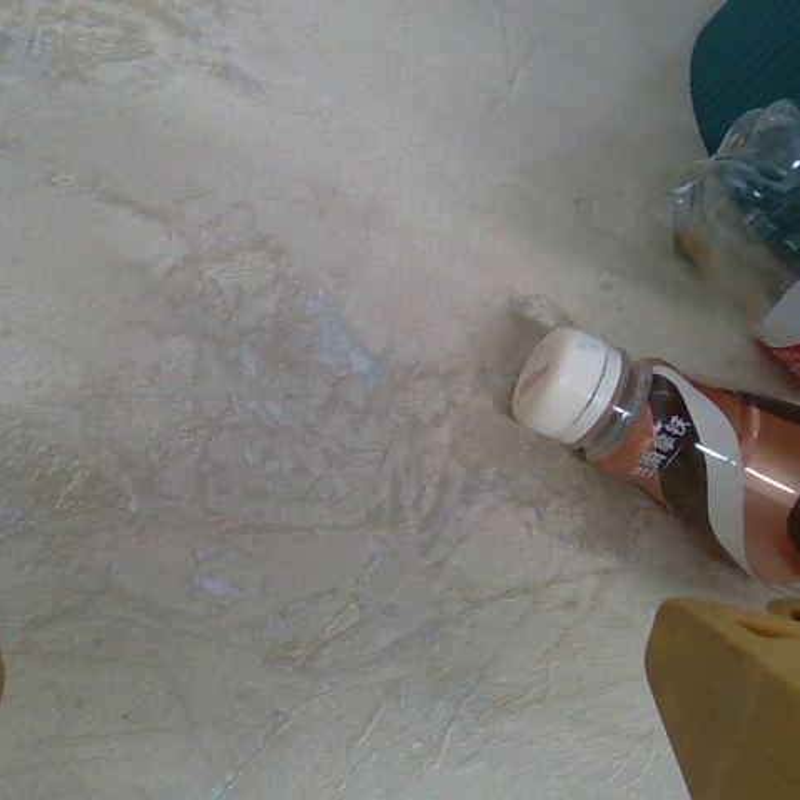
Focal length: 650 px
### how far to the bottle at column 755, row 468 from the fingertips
14.5 centimeters.

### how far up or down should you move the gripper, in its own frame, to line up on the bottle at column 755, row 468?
Down: 2.2 centimeters.

